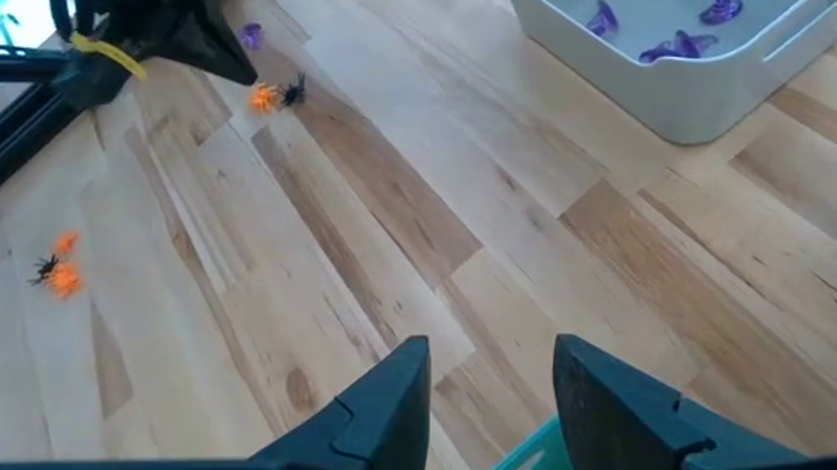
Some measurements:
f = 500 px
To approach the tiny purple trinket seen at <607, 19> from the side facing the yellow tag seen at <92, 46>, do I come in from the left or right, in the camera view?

Left

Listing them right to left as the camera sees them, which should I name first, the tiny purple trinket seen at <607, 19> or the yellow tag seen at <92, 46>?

The tiny purple trinket

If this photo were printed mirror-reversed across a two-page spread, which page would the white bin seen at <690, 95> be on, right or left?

Left

